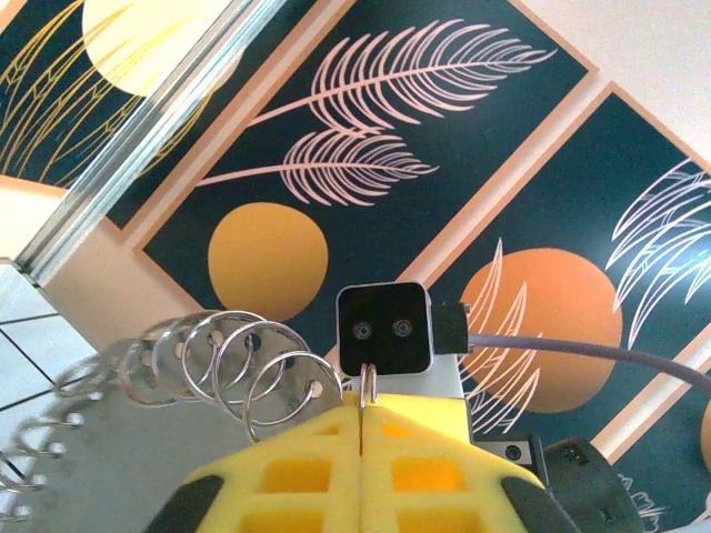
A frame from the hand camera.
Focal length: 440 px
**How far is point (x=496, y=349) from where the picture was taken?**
approx. 61.3 centimetres

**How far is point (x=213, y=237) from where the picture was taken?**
approx. 64.4 centimetres

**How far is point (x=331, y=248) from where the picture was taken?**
approx. 62.9 centimetres

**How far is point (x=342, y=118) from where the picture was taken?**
approx. 62.2 centimetres

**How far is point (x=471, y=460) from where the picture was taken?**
approx. 6.9 centimetres

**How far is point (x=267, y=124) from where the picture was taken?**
approx. 63.2 centimetres

